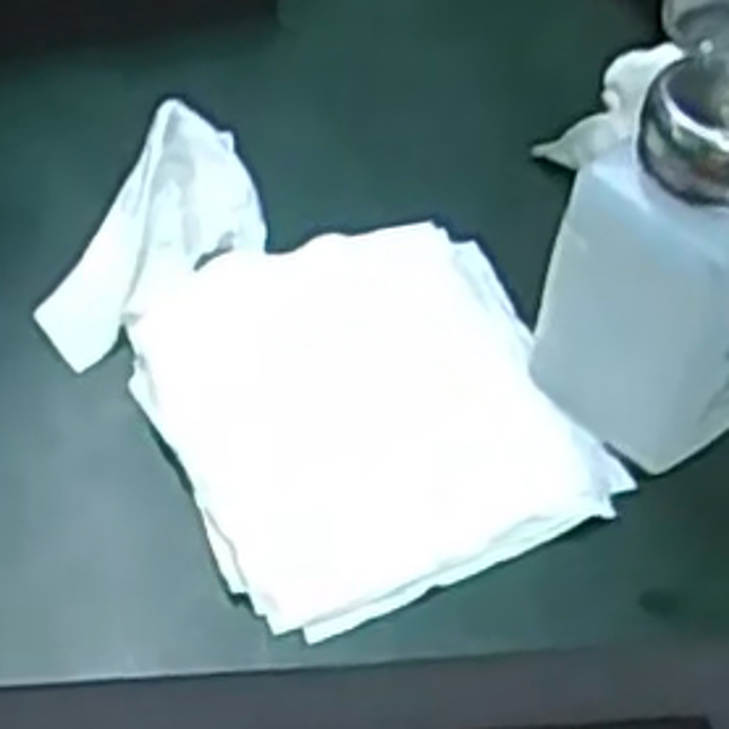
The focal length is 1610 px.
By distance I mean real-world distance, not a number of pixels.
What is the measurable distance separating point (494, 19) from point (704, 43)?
0.613 ft

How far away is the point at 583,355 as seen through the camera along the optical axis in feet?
1.448

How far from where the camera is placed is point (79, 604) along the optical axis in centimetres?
40.5

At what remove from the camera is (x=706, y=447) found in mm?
443

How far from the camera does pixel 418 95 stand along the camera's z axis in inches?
21.42

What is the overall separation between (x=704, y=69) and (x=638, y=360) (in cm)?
8.0

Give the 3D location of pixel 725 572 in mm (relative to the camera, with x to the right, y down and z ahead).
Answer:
(94, 54, 415)

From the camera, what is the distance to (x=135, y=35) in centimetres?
54.9

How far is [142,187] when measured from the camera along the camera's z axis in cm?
47.5

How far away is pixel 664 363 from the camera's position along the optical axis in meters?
0.426

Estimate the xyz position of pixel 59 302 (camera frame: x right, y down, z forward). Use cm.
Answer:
(-8.7, -1.7, 45.9)

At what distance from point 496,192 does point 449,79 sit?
5.3 cm

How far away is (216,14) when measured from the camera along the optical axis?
0.557 metres

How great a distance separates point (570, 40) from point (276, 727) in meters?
0.287

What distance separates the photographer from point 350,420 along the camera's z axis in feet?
1.458

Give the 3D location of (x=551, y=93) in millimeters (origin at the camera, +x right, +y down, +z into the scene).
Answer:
(61, -87, 528)

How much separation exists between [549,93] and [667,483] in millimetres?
153

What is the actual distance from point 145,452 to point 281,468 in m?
0.037

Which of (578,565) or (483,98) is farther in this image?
(483,98)
